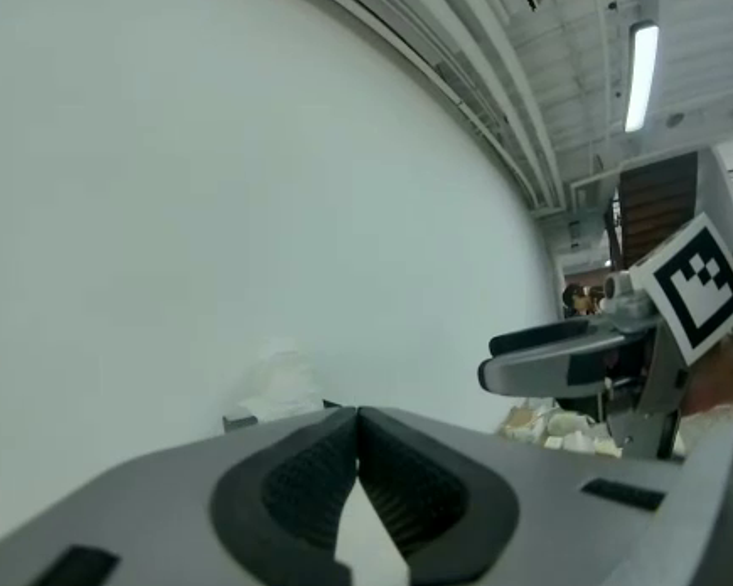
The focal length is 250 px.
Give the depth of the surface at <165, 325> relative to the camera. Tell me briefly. The camera is separated from the surface at <165, 325> by 29.6 centimetres.
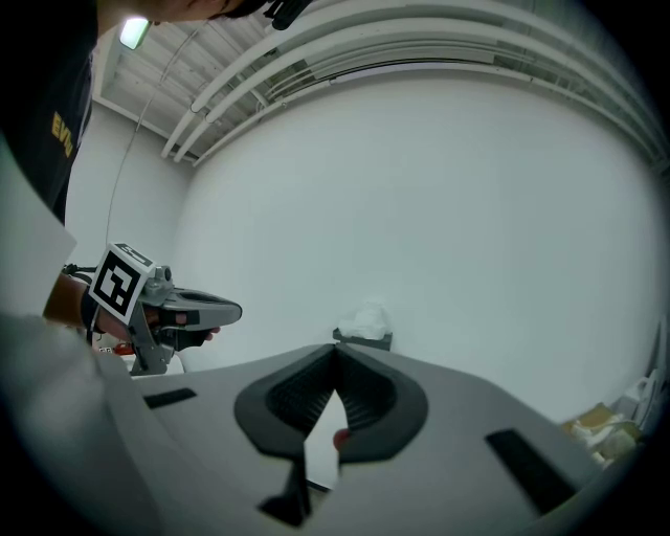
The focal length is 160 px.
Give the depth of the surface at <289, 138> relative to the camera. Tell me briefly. The camera is separated from the surface at <289, 138> by 77.5 centimetres.
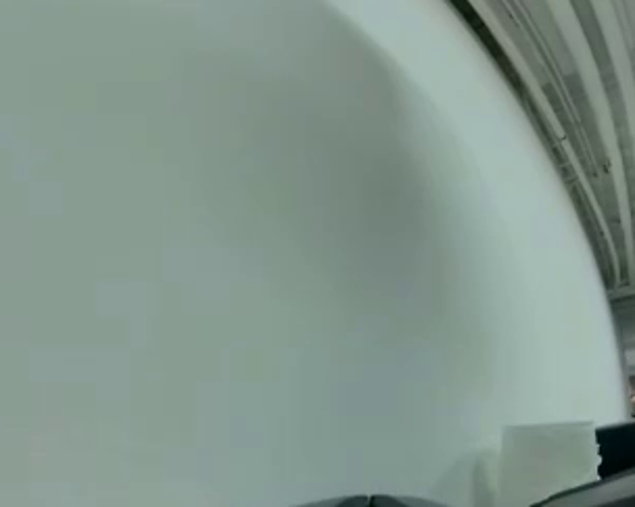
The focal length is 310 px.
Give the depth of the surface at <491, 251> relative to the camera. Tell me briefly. The camera is separated from the surface at <491, 251> by 30.4 centimetres.
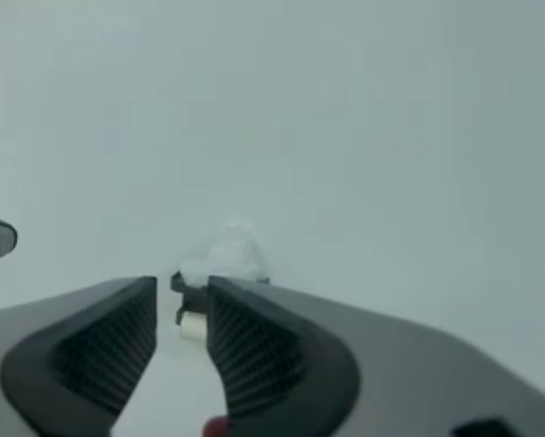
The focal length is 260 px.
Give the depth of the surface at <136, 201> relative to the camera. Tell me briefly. The camera is separated from the surface at <136, 201> by 50.4 centimetres.
